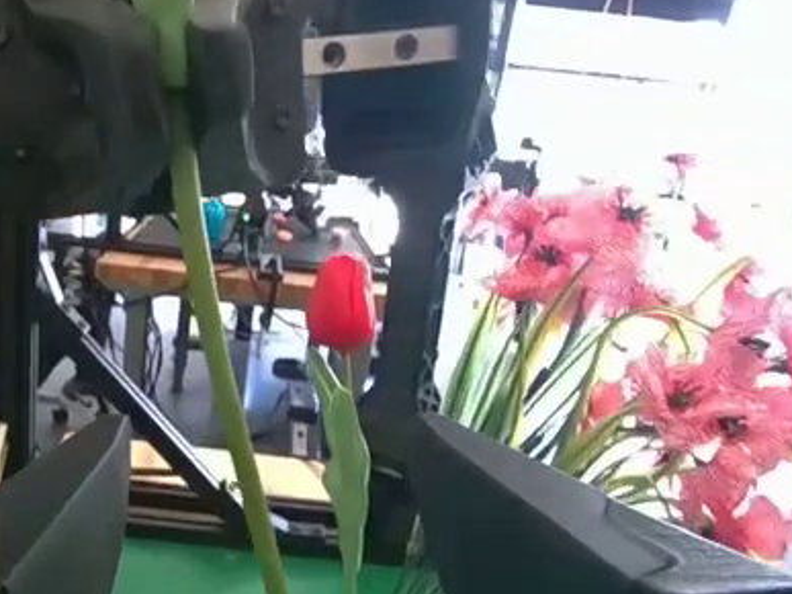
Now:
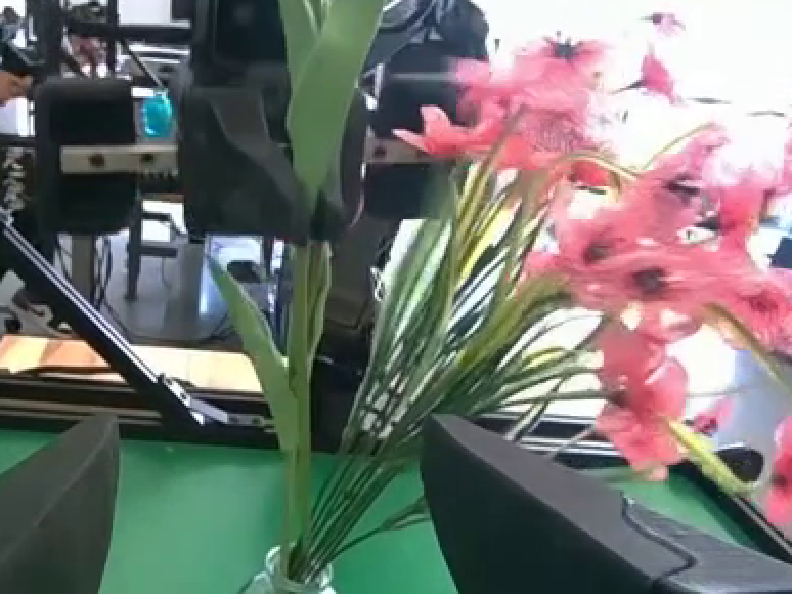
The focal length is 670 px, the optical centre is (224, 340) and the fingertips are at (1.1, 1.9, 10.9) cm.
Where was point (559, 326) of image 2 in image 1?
[633, 457]
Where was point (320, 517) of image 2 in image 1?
out of view
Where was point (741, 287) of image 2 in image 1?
out of view
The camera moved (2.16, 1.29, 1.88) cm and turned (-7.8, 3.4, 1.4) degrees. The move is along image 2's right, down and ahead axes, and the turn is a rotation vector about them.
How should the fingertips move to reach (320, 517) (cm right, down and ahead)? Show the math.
Same point in image 1: out of view, so can't triangulate
Depth: about 32.0 cm
Right of the camera = (x - centre x) * depth / focal length = (320 - 224) * 32.0 / 670 = 4.6 cm
Down from the camera = (y - centre y) * depth / focal length = (517 - 340) * 32.0 / 670 = 8.5 cm
From the fingertips = (right, down, depth) - fingertips = (4.6, 8.5, 32.0) - (1.1, 1.9, 10.9) = (3.5, 6.6, 21.1) cm
Would closing now pinch that exact spot? no
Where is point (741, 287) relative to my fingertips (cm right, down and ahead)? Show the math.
Same point in image 1: out of view, so can't triangulate
Depth: about 18.0 cm
Right of the camera: about 14.1 cm
Down from the camera: about -1.4 cm
From the fingertips = (right, down, depth) - fingertips = (14.1, -1.4, 18.0) - (1.1, 1.9, 10.9) = (13.0, -3.3, 7.1) cm
Would closing now pinch that exact spot? no
